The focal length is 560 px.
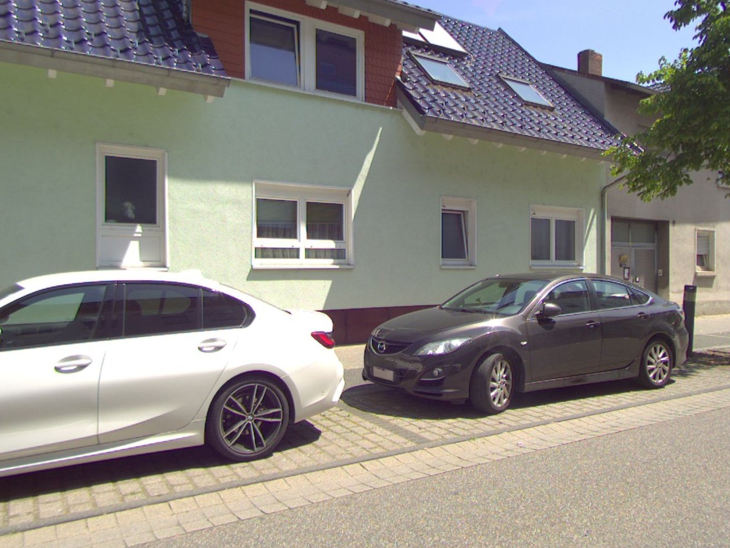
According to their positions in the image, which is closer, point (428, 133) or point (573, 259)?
point (428, 133)

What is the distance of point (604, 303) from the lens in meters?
7.52

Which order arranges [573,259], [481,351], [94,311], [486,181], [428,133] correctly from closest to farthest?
[94,311]
[481,351]
[428,133]
[486,181]
[573,259]

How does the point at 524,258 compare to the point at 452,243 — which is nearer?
the point at 452,243

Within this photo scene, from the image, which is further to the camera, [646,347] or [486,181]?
[486,181]

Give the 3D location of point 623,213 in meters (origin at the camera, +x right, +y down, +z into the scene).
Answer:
(7.31, -1.66, 15.95)

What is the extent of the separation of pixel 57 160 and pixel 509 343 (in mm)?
6526

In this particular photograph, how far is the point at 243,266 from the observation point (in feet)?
30.5

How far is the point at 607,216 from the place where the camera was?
15.0m

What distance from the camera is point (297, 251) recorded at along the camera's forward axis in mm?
9975

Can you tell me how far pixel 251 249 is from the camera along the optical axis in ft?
31.3

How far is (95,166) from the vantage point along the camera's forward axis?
319 inches

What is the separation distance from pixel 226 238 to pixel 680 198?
14.2m

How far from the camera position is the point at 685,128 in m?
8.80

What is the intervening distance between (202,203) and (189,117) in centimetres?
134

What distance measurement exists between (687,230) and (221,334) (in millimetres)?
17085

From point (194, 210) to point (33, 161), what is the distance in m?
2.30

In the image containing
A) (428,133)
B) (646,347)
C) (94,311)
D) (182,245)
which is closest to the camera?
(94,311)

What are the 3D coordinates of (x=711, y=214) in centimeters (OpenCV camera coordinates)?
(1107, -183, 1804)

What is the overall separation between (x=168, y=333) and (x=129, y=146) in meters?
5.36

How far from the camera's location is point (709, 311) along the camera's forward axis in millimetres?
17133

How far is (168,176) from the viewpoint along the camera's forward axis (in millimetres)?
8544

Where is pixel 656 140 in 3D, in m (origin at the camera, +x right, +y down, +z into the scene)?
(4.77, -2.10, 9.17)
